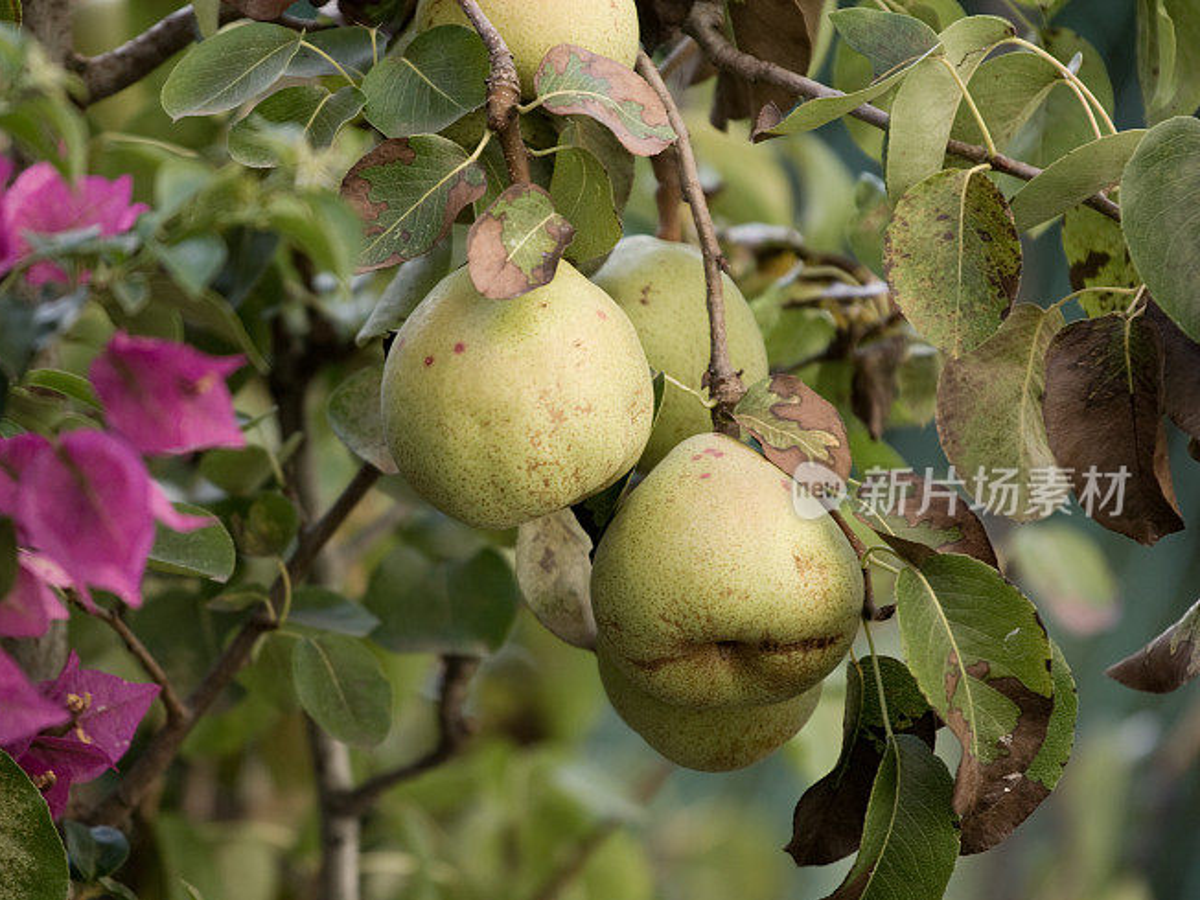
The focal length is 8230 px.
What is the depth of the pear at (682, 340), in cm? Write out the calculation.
Edges: (623, 238), (675, 447)
True size ≈ 6.0 cm
Apparent size = √((675 - 623)² + (447 - 238)²) = 215 px
Distance from the camera = focal length × true size / apparent size = 8230 × 6.0 / 215 = 229.7 cm
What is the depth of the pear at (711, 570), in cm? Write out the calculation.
Edges: (713, 432), (713, 708)
True size ≈ 7.4 cm
Apparent size = 708 - 432 = 276 px
Distance from the camera = focal length × true size / apparent size = 8230 × 7.4 / 276 = 220.7 cm
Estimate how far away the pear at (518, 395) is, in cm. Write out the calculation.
Edges: (380, 395), (654, 395)
True size ≈ 7.4 cm
Apparent size = 654 - 380 = 274 px
Distance from the camera = focal length × true size / apparent size = 8230 × 7.4 / 274 = 222.3 cm
